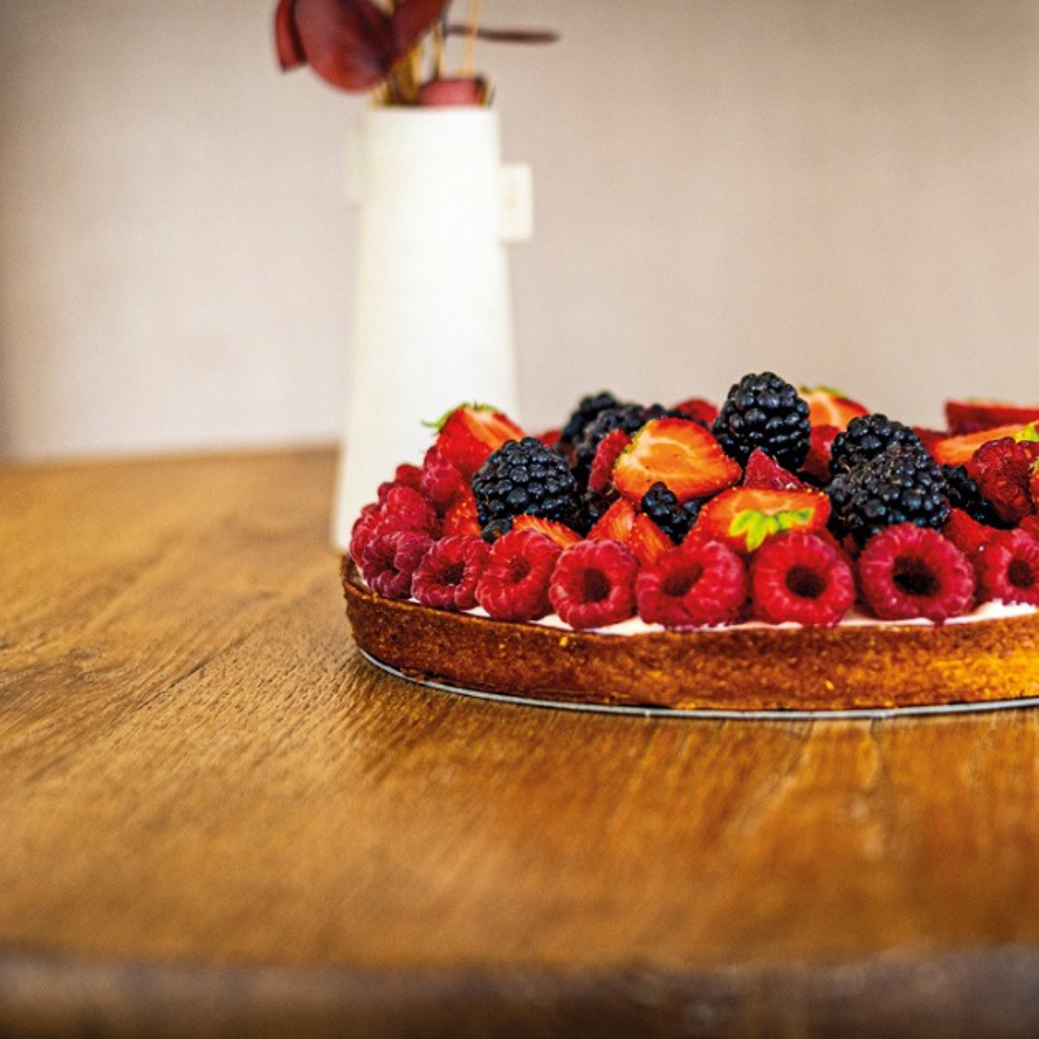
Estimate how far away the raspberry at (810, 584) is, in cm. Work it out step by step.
Opposite edges: (751, 578), (854, 578)
Real size ≈ 2.2 cm
Size in pixels = 854 − 751 = 103 px
Focal length ≈ 3680 px
Depth = focal length × real size ÷ size in pixels = 3680 × 2.2 ÷ 103 = 78.6 cm
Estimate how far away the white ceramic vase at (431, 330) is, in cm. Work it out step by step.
Opposite edges: (378, 109), (345, 550)
Real size ≈ 12.2 cm
Size in pixels = √((378 − 345)² + (550 − 109)²) = 442 px
Depth = focal length × real size ÷ size in pixels = 3680 × 12.2 ÷ 442 = 101.6 cm
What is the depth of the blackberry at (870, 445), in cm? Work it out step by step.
Opposite edges: (829, 464), (918, 436)
Real size ≈ 2.1 cm
Size in pixels = √((918 − 829)² + (464 − 436)²) = 93 px
Depth = focal length × real size ÷ size in pixels = 3680 × 2.1 ÷ 93 = 83.1 cm
